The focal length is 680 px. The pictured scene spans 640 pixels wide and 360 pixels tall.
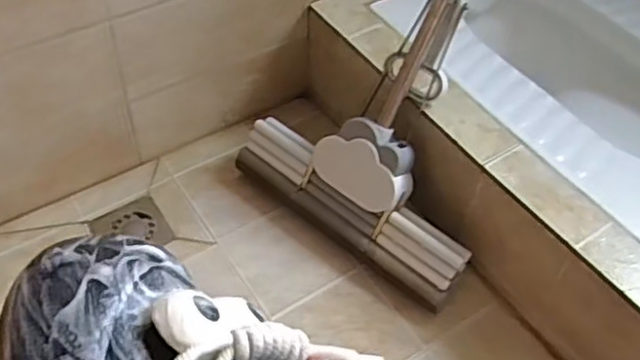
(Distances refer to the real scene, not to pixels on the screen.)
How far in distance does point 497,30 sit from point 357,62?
31.6 centimetres

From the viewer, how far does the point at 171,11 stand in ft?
3.036

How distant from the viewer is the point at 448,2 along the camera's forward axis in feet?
2.821

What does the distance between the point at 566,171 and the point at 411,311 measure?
11.00 inches

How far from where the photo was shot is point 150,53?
3.126ft

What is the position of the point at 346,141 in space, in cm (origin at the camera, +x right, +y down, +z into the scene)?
(3.6, -5.4, 93.6)

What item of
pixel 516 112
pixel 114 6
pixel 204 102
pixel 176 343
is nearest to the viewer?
pixel 176 343

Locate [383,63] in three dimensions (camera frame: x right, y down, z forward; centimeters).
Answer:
(9.0, -16.7, 96.2)

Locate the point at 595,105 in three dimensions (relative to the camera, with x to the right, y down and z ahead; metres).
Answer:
(0.467, -0.127, 1.143)

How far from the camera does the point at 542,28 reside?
1190mm

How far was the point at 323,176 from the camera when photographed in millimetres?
972

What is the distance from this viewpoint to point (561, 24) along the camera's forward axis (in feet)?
3.840

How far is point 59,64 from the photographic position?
884 millimetres

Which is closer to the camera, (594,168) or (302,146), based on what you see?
(594,168)

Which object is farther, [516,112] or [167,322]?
[516,112]

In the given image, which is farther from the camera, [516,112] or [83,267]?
[516,112]

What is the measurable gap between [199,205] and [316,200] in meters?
0.183

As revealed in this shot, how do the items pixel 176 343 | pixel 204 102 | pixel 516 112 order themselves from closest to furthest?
pixel 176 343, pixel 516 112, pixel 204 102

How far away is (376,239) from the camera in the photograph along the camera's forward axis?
947 mm

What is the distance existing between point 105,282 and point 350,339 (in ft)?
1.964

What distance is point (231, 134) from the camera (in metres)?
1.135

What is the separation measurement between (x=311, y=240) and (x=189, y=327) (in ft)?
2.347

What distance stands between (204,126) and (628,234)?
25.64 inches
